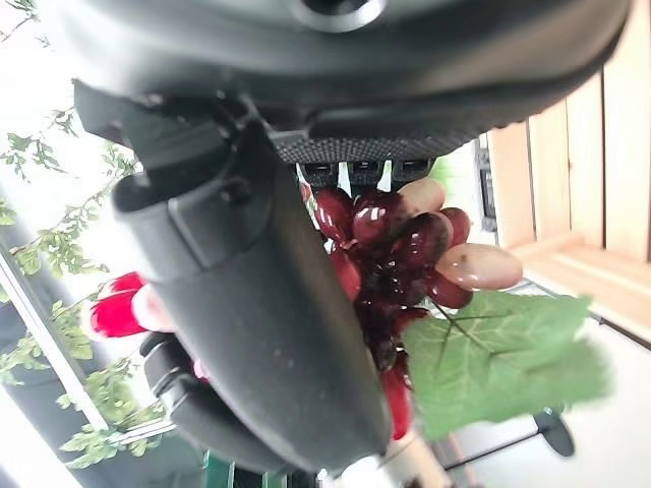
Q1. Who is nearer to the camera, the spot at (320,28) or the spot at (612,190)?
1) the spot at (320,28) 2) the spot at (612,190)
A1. 1)

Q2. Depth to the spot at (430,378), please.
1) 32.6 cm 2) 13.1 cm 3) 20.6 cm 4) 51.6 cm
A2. 2)

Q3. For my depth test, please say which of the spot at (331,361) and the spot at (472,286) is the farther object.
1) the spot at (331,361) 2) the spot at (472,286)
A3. 2)

